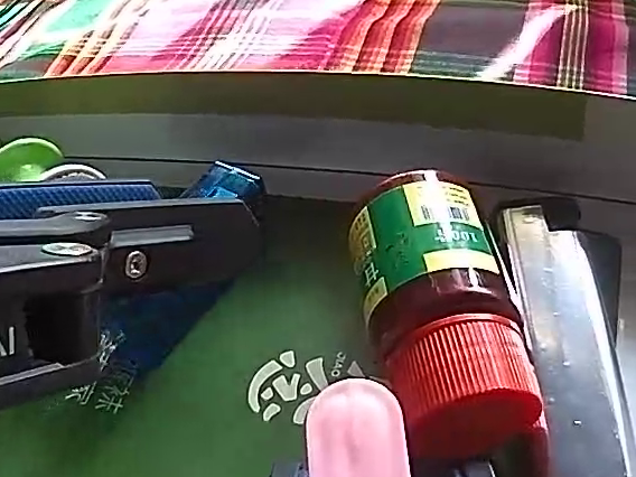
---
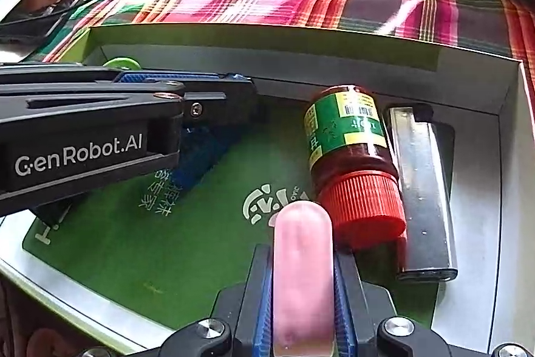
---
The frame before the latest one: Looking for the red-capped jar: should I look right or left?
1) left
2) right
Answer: 2
